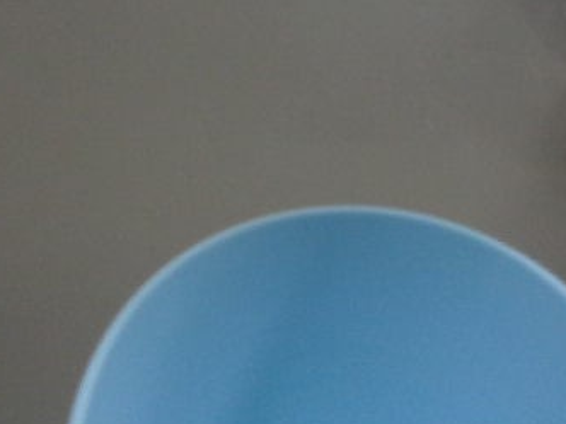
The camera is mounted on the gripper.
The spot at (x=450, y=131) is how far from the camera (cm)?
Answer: Roughly 35.7cm
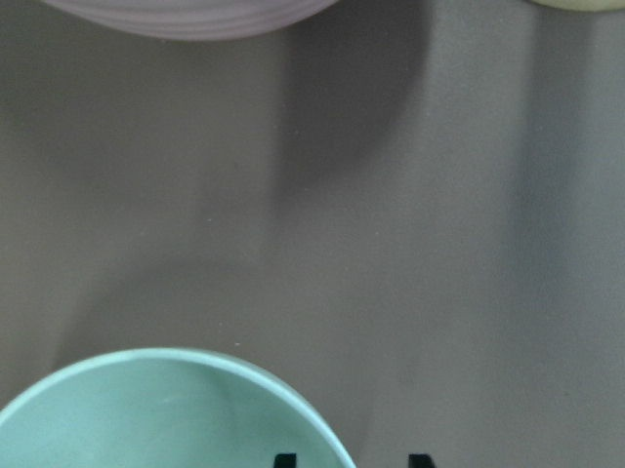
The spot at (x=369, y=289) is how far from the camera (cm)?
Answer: Roughly 18.7cm
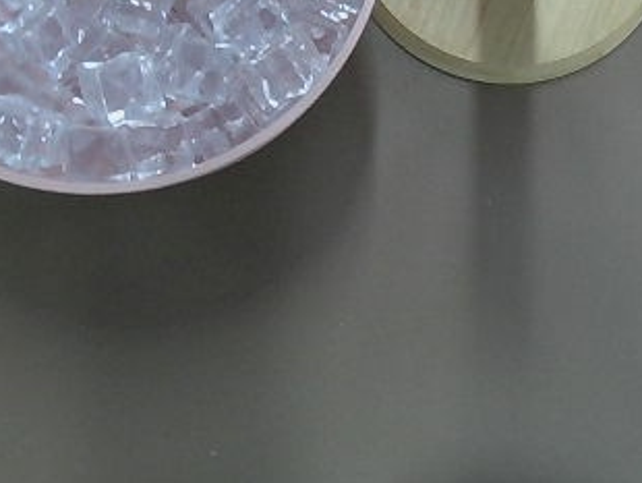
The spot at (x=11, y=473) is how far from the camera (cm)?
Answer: Roughly 40.9cm
